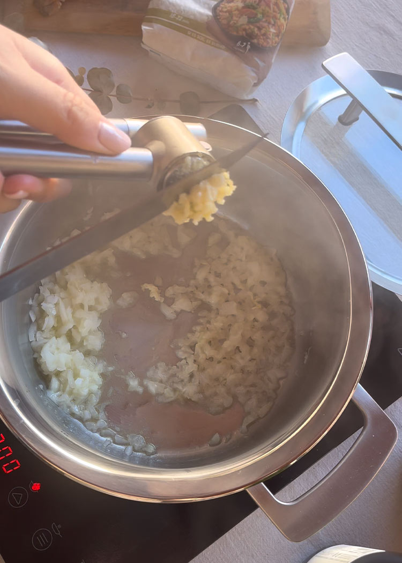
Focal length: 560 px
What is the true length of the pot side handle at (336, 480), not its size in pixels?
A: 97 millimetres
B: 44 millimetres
A
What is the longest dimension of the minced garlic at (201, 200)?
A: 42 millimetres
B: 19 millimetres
A
